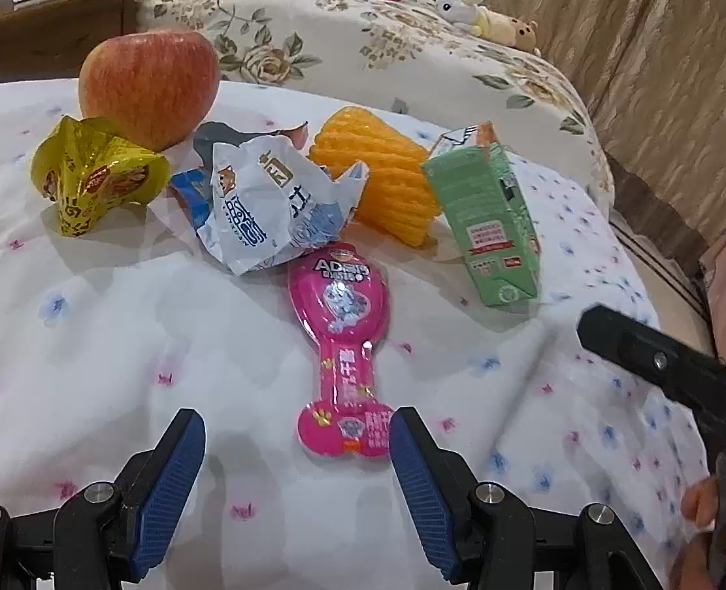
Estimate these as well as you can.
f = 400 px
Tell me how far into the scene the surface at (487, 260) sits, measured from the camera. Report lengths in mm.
196 millimeters from the camera.

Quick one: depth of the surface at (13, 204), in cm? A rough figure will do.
The depth is 16 centimeters.

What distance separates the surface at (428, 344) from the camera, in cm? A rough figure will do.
That's 18 centimeters.

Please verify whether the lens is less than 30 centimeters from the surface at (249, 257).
yes

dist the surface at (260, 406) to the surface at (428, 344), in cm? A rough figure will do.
They're about 8 centimeters apart.

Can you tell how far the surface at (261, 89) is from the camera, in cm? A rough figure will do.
The depth is 32 centimeters.

